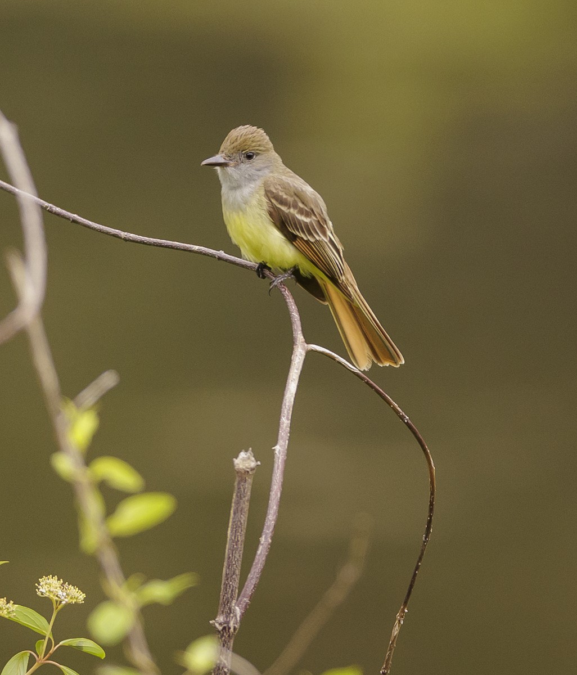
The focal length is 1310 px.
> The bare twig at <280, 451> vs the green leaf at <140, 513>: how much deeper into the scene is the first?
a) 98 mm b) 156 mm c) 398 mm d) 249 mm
b) 156 mm
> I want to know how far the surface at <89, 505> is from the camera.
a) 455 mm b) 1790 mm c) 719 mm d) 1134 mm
c) 719 mm
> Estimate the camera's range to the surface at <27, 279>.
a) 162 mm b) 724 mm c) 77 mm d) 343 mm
b) 724 mm
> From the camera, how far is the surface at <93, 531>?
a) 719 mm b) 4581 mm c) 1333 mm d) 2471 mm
a) 719 mm
